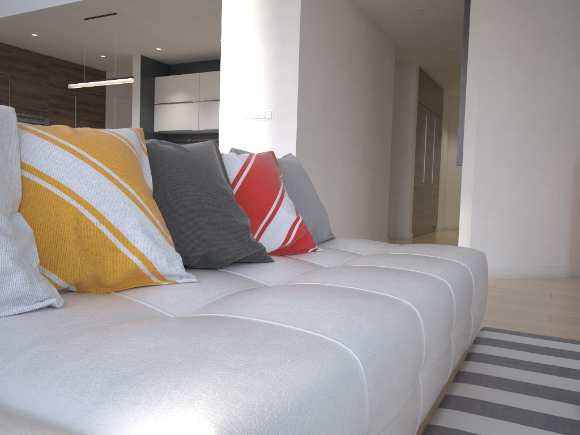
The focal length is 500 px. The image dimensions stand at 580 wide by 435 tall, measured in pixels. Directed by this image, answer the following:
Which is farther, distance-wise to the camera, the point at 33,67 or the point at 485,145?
the point at 33,67

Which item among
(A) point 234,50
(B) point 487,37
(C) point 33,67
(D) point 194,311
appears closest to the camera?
(D) point 194,311

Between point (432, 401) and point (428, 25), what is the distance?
4.99 meters

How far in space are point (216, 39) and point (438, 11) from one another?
8.81ft

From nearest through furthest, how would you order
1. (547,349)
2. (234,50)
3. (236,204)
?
(236,204) → (547,349) → (234,50)

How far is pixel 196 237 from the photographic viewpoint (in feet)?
4.59

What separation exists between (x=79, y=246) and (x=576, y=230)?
14.1ft

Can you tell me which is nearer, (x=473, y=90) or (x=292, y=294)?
(x=292, y=294)

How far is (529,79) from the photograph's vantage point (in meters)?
4.03

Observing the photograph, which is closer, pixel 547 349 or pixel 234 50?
pixel 547 349

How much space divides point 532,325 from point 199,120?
5.40 meters

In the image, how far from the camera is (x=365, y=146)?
5399mm

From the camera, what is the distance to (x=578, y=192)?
4.24 meters

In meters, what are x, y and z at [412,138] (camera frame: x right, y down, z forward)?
(1.74, -1.12, 7.13)

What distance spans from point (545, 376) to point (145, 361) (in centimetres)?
169

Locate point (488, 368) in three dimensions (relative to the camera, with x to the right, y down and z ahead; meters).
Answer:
(0.76, 0.58, 1.92)

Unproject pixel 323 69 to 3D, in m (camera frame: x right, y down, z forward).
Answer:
(0.29, -1.28, 4.34)

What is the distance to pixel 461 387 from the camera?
1.73 metres

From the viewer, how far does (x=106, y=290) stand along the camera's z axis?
1128 millimetres

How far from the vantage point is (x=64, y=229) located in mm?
1048

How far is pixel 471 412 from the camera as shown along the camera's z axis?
1529 millimetres

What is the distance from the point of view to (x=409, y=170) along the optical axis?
717 cm

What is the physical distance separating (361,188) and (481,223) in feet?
5.29
